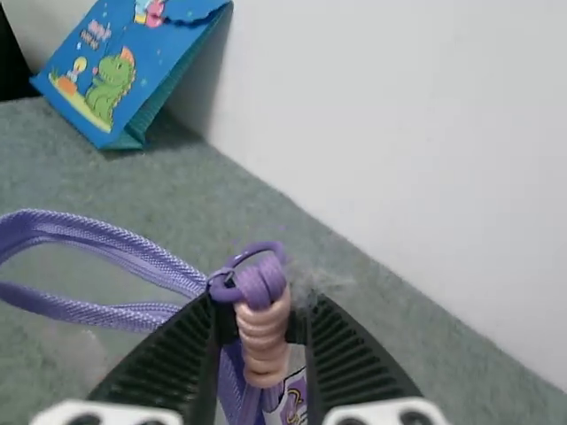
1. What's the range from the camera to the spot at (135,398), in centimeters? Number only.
7.8
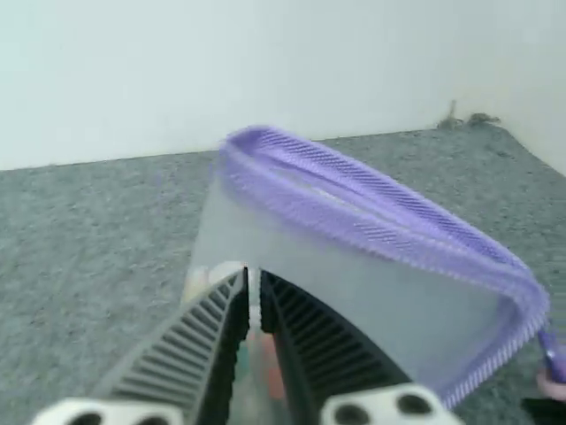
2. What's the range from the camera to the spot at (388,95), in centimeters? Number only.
60.5
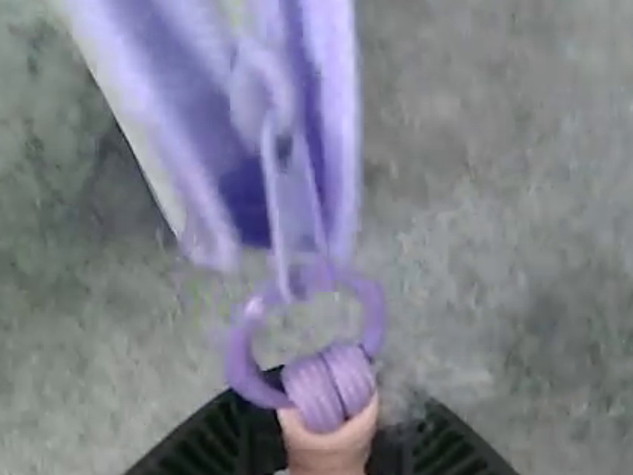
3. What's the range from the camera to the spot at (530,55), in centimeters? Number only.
28.6
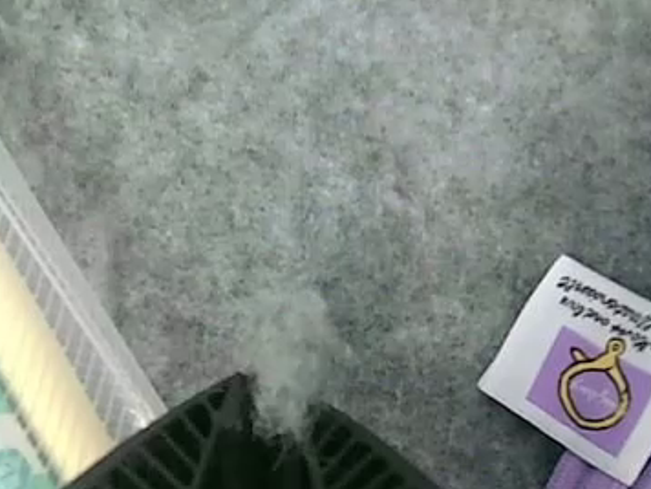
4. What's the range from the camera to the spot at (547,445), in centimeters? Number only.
14.2
